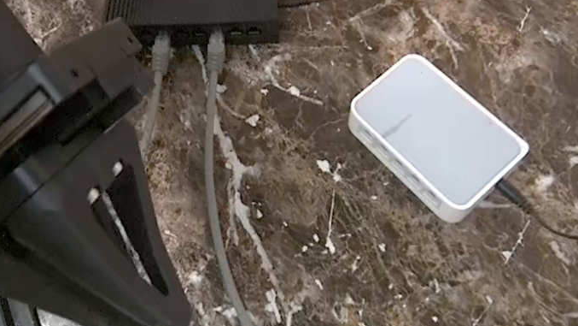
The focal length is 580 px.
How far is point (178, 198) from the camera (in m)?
0.408
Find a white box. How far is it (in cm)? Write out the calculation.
Pixel: (420, 123)
Edges: (377, 79), (492, 189)
Span in the image = sqrt((492 - 377)^2 + (189 - 79)^2) = 159 px
Physical span ≈ 10.3 cm
Depth = focal length * physical span / span in the image = 580 * 10.3 / 159 = 37.6 cm
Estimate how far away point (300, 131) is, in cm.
42.5
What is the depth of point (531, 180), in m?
0.392
